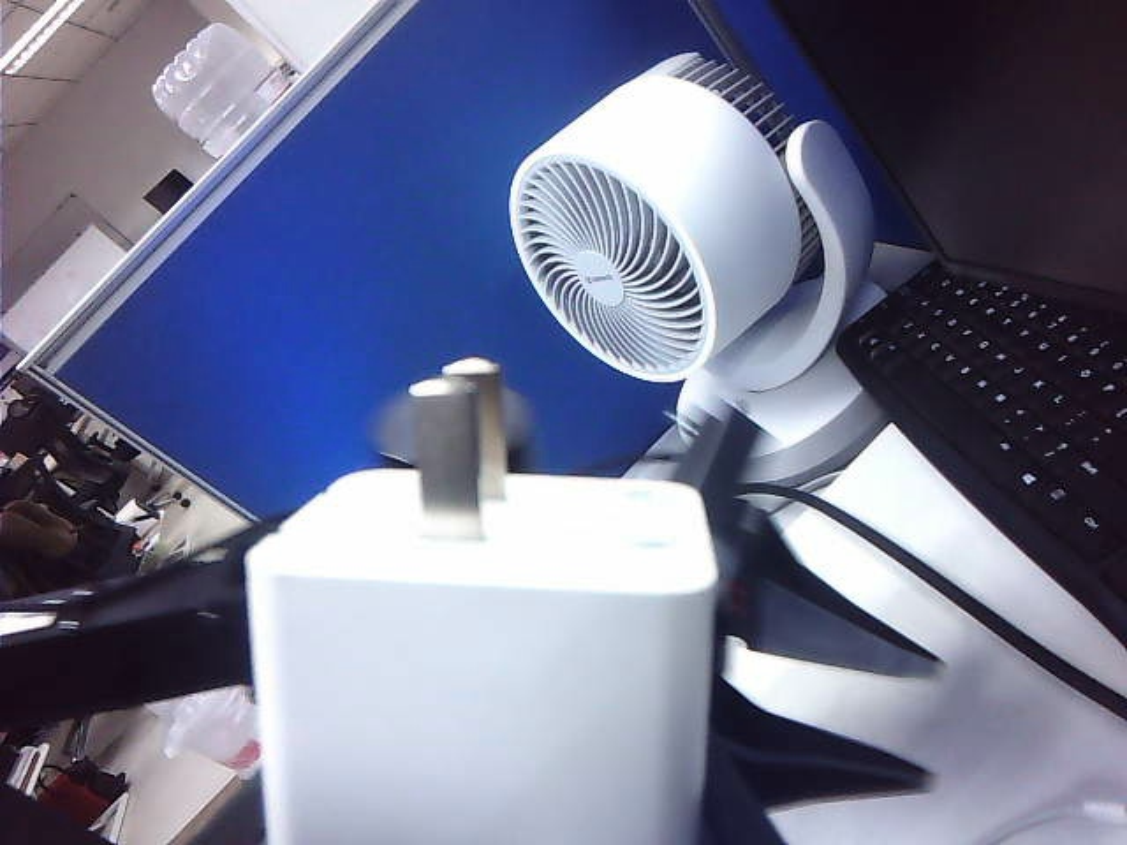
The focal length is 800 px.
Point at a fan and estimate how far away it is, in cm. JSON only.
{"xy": [671, 215], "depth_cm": 47.2}
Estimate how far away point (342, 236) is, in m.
0.623
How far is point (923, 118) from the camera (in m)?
0.297
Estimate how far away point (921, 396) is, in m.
0.501
